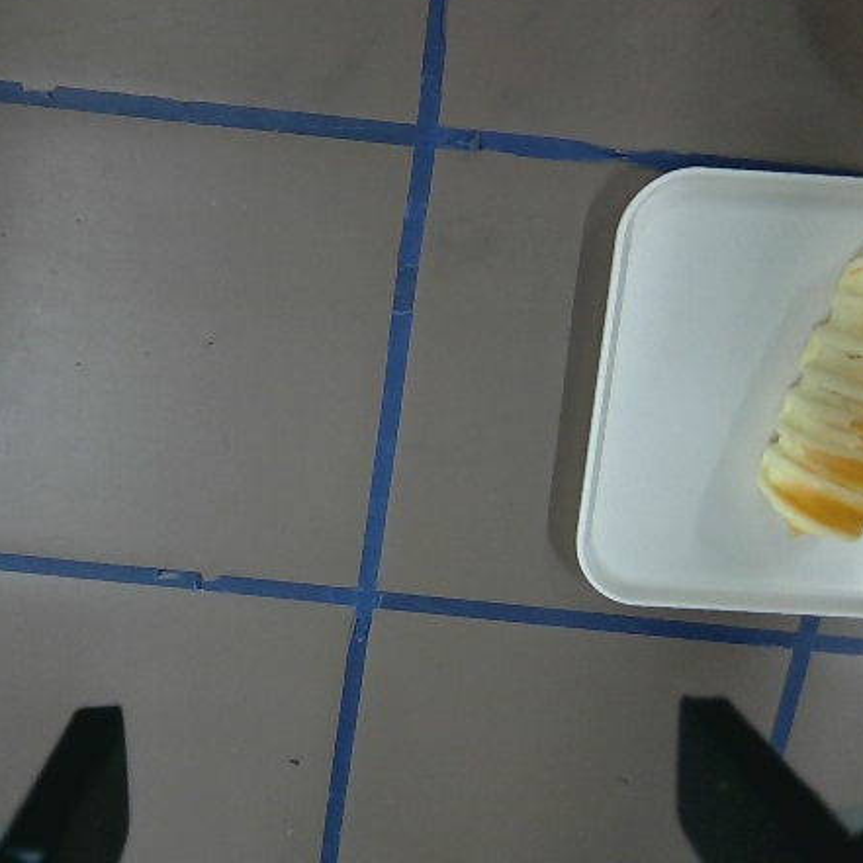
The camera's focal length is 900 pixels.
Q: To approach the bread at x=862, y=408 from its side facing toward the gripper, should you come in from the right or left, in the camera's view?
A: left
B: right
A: A
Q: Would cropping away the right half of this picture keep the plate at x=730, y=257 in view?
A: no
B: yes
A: A
